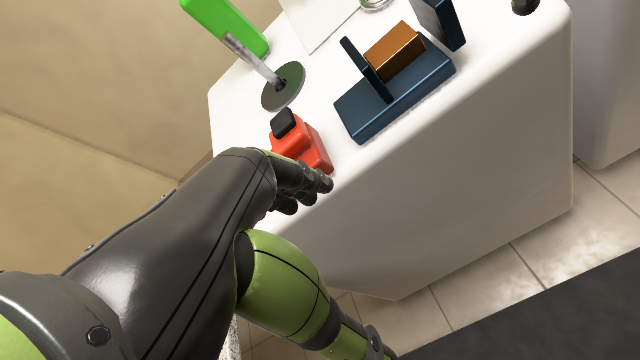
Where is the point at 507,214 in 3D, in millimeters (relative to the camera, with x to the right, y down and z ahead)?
(575, 106, 925)

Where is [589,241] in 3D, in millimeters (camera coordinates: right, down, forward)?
(917, 209, 1026)

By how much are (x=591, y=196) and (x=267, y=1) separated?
2.047 m

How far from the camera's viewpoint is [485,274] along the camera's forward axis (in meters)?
1.172

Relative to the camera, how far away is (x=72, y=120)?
2.224m

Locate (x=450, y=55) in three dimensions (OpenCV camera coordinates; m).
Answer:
(0.220, -0.210, 0.509)

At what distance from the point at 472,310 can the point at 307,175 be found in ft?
4.081

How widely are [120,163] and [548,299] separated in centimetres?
294.6

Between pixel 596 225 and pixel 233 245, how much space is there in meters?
1.358

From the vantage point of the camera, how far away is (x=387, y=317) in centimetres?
133.5

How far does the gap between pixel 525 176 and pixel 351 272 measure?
53.4cm

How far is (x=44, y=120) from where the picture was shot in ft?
7.108

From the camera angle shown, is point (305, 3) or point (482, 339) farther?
point (482, 339)

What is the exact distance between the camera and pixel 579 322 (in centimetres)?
95.3

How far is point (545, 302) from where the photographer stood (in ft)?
3.346

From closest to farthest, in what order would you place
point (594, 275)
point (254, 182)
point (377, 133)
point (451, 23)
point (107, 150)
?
1. point (254, 182)
2. point (451, 23)
3. point (377, 133)
4. point (594, 275)
5. point (107, 150)

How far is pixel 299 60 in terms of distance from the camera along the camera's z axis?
2.602ft

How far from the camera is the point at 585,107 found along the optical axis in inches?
33.28

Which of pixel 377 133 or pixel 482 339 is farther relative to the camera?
pixel 482 339

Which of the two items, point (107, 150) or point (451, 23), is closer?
point (451, 23)

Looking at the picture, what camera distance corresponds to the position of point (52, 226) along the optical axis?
1868 mm

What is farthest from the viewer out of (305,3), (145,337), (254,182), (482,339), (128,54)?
(128,54)

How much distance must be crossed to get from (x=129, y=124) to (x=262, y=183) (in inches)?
107.41
